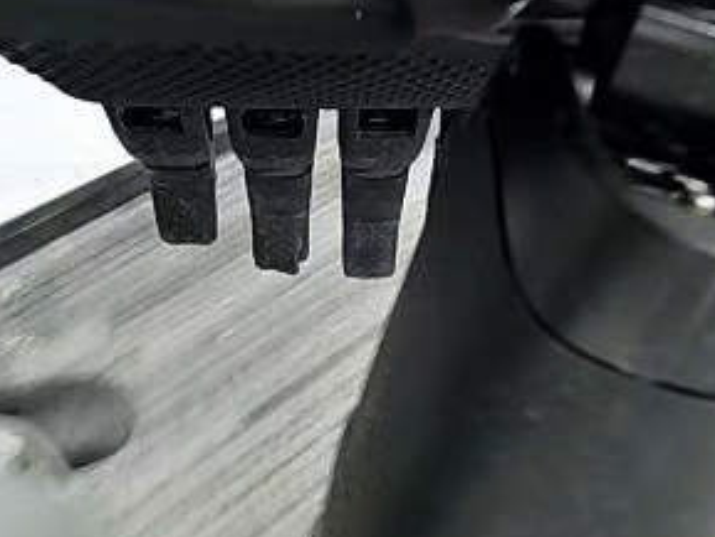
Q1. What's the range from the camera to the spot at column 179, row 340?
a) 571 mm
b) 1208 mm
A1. a) 571 mm

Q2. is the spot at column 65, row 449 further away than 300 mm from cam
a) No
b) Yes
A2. b) Yes

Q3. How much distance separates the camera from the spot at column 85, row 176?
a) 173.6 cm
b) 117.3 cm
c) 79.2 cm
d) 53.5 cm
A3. d) 53.5 cm

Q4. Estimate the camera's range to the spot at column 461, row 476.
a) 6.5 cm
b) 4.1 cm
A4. a) 6.5 cm

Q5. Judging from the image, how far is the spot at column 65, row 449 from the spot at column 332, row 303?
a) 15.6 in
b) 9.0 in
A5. b) 9.0 in

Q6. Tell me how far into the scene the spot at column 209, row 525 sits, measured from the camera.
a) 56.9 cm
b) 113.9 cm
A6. a) 56.9 cm

